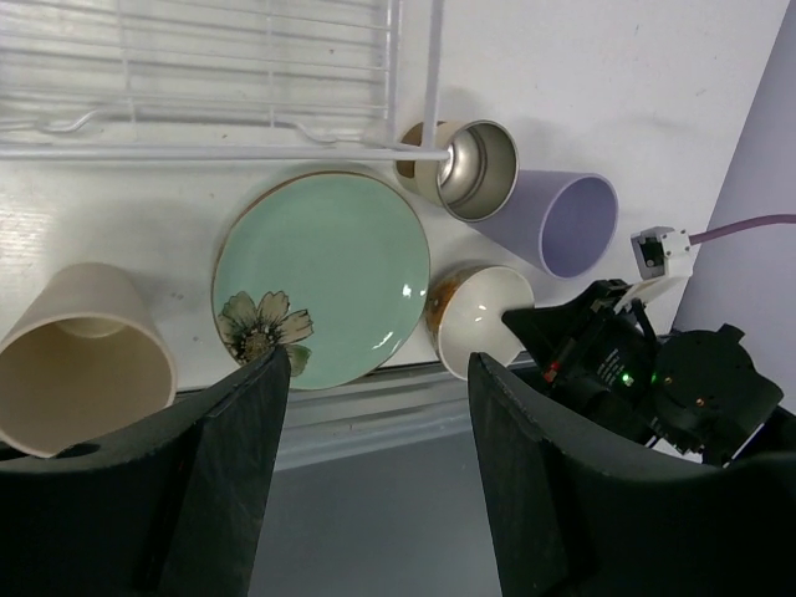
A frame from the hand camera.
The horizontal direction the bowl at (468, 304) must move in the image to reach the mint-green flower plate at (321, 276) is left.
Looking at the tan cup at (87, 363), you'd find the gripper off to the right in this shot.
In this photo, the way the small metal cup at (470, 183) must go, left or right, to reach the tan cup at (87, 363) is left.
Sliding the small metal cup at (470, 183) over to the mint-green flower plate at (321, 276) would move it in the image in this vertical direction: down.
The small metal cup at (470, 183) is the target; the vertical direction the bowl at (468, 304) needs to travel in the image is up.
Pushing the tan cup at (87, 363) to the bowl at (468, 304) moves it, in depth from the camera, farther
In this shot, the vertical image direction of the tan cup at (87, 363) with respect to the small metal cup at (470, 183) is down.
